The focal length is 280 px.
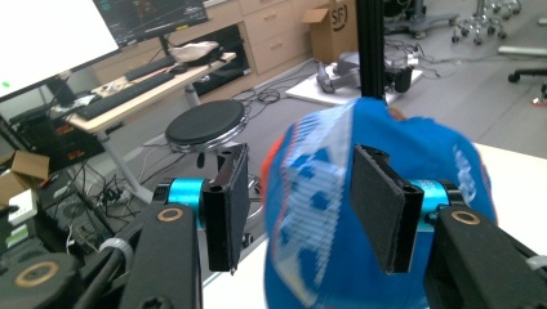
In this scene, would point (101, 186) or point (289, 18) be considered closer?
point (101, 186)

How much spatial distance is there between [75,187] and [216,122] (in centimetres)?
85.7

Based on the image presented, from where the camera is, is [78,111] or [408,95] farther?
[408,95]

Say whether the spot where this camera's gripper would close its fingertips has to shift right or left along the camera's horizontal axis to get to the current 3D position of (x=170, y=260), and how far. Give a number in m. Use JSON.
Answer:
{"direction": "left", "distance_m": 0.030}

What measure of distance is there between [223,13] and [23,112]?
1758 millimetres

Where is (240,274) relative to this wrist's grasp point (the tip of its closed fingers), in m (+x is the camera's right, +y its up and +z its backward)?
(-0.058, -0.168, -0.292)

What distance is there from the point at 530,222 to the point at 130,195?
71.93 inches

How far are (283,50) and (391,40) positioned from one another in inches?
48.48

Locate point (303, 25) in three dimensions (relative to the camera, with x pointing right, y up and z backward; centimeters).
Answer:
(31.3, 135.6, -291.9)

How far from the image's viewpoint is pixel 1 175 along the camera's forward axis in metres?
1.711

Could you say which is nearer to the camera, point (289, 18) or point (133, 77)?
point (133, 77)

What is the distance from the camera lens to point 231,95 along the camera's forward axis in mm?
2734

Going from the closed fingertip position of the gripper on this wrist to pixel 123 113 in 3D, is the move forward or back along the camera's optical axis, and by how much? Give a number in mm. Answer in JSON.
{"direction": "forward", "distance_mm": 1002}

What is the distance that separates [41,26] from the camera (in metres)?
1.142

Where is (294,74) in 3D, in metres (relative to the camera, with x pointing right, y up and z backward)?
(0.214, 0.822, -2.857)

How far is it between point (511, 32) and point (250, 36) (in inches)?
92.55

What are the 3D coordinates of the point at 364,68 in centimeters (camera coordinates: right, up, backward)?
(40.4, 38.3, -124.6)

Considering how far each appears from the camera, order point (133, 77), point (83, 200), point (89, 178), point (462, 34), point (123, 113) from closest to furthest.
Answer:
1. point (123, 113)
2. point (83, 200)
3. point (133, 77)
4. point (89, 178)
5. point (462, 34)

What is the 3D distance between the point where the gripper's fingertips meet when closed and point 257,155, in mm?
1690

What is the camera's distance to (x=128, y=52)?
2.048m

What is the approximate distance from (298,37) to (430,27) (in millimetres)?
1489

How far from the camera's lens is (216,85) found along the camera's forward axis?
2.619m

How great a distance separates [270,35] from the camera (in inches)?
108.08

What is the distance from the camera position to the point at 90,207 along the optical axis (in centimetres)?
135.4

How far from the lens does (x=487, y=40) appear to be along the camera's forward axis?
8.093 feet

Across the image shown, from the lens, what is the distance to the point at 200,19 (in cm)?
161.7

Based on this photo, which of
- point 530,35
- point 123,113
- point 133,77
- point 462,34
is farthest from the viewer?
point 462,34
